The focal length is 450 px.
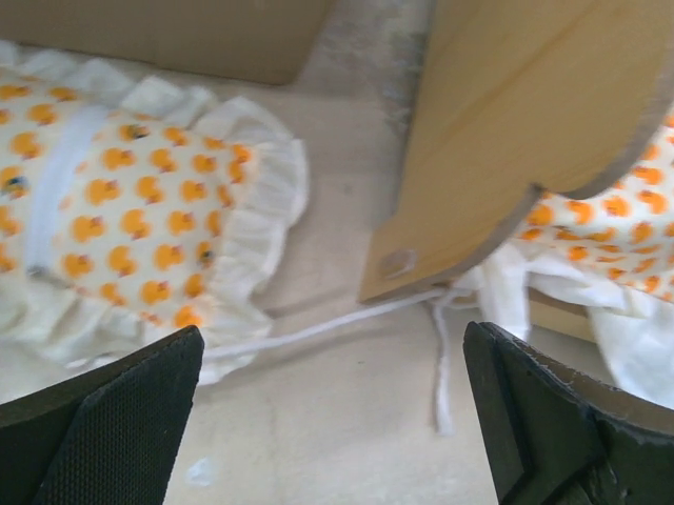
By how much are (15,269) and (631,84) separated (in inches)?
11.68

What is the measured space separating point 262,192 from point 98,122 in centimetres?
10.2

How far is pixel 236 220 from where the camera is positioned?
0.954 feet

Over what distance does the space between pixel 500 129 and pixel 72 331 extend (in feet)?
0.806

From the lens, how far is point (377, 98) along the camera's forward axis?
0.406 metres

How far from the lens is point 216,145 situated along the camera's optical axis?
302 millimetres

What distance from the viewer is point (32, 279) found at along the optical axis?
0.254 meters

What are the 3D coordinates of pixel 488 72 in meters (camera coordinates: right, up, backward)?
(0.085, 0.102, -0.249)

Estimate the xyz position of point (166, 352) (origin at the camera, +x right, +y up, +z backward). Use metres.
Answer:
(-0.044, -0.026, -0.119)

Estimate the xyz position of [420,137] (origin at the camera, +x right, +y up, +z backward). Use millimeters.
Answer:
(61, 84, -326)

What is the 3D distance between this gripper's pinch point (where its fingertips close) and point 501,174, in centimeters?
11.2

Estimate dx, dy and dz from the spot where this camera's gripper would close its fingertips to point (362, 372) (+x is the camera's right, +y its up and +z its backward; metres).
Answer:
(0.019, -0.067, -0.196)

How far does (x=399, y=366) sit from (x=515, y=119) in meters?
0.216

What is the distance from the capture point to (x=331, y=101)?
1.280ft

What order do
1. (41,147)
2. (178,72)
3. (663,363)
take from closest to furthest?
(41,147)
(663,363)
(178,72)

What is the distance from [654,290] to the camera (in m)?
0.307

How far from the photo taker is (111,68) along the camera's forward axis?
0.319 meters

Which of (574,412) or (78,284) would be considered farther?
(78,284)

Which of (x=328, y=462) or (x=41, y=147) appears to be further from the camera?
(x=328, y=462)

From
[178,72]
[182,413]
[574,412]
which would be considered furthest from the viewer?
[178,72]

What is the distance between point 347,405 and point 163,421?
0.773ft

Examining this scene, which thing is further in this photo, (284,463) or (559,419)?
(284,463)

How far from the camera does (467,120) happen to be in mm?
257

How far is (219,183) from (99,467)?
0.220 metres

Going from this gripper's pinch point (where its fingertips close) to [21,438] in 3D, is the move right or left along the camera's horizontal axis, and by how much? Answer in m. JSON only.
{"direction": "left", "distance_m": 0.048}

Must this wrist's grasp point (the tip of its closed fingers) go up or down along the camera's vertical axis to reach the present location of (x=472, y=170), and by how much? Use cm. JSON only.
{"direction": "up", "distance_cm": 6.8}

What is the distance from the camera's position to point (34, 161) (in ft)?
0.826
